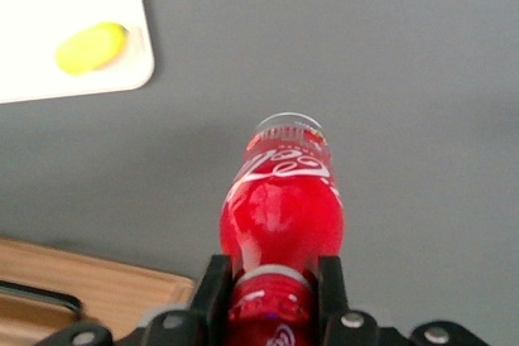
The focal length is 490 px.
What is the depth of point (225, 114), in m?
0.58
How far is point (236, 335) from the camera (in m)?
0.13
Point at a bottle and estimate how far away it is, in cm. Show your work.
Location: (283, 210)
Edges: (225, 253), (337, 253)
Apparent size = 337 - 225 = 112 px
Actual size ≈ 4.2 cm
Depth = focal length · actual size / apparent size = 490 · 4.2 / 112 = 18.4 cm
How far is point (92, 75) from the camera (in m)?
0.57
